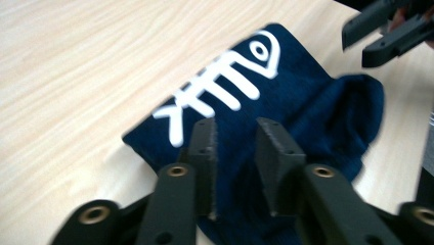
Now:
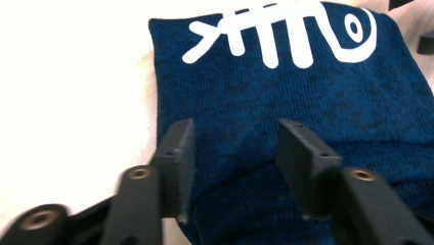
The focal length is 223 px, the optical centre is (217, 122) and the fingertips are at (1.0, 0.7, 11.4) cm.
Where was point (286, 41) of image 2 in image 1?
[232, 86]
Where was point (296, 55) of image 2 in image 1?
[246, 91]
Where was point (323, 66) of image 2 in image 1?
[266, 89]
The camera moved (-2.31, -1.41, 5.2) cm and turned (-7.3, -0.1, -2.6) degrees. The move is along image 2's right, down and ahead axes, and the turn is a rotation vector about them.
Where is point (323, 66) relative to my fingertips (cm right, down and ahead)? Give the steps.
In image 1: (266, 89)
Lens distortion: small
Without the rotation = (266, 89) rotated by (7.3, 0.1, 2.6) degrees = (270, 62)
Parallax in x = 270 - 323 = -53 px
Pixels from centre = 270 - 217 = 53 px
Depth = (focal length × move right - pixels from centre × move ahead) / parallax = (223 × (-2.31) - 53 × 5.2) / (-53) = (-515.13 - 275.6) / (-53) = -790.73 / (-53) = 14.9 cm
Right of the camera = (x - centre x) × depth / focal length = (323 - 217) × 14.9 / 223 = 7.1 cm
Down from the camera = (y - centre y) × depth / focal length = (66 - 122) × 14.9 / 223 = -3.7 cm
From the fingertips = (right, down, depth) - fingertips = (7.1, -3.7, 14.9) - (1.0, 0.7, 11.4) = (6.1, -4.4, 3.5) cm
Between the fingers? no
